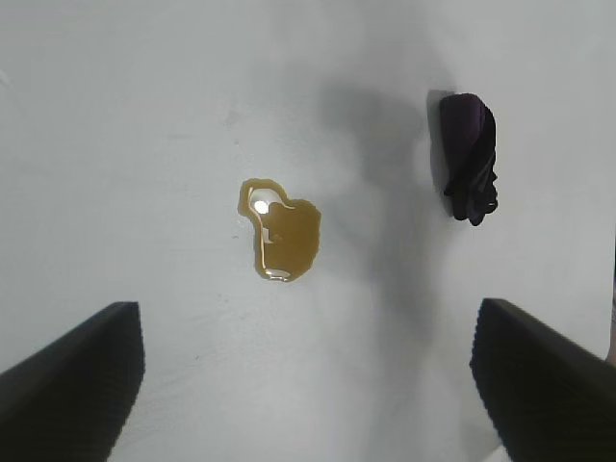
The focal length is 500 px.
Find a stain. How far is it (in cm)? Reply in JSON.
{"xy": [281, 235], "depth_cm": 33.3}
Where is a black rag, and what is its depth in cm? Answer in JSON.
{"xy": [468, 157], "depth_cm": 40.1}
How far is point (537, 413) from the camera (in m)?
0.10
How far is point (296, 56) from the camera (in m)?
0.32
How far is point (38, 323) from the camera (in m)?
0.26
